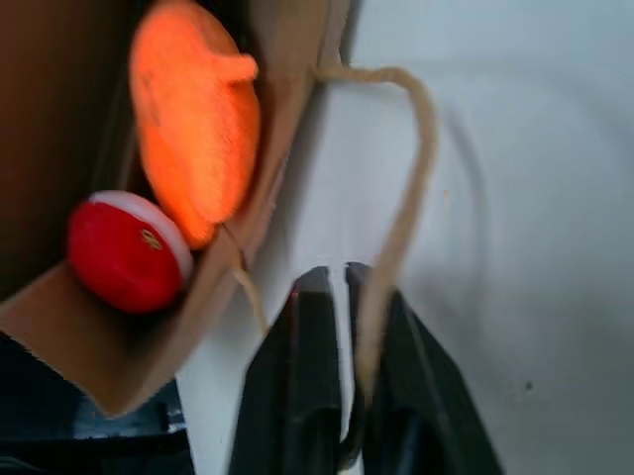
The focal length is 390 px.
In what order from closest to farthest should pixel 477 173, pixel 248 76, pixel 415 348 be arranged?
pixel 415 348, pixel 477 173, pixel 248 76

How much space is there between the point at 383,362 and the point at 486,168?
67 millimetres

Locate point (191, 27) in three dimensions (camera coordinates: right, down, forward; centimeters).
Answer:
(-4.9, -8.5, 15.6)

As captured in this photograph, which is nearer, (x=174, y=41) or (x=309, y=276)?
(x=309, y=276)

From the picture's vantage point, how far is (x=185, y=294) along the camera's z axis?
7.57 inches

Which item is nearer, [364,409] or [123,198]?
[364,409]

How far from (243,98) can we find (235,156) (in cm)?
2.3

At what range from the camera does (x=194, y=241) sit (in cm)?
18.6

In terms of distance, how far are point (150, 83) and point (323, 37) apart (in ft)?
0.25

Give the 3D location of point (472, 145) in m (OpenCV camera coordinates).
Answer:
(0.045, -0.025, 0.109)

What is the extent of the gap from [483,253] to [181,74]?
0.13m

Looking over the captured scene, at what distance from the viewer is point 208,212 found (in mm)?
169

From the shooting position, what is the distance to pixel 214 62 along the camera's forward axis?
0.495 ft

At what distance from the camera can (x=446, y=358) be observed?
0.07m

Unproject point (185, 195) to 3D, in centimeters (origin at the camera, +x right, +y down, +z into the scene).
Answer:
(-5.6, -1.8, 17.4)

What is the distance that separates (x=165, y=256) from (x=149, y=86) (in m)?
0.08

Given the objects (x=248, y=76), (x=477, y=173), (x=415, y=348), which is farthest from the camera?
(x=248, y=76)

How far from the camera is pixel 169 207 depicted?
0.607 ft

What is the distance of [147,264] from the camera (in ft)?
0.60

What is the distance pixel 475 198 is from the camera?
107 mm

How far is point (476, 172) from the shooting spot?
10.8 cm

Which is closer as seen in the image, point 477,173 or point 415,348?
point 415,348

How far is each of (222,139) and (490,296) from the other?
11.3 cm
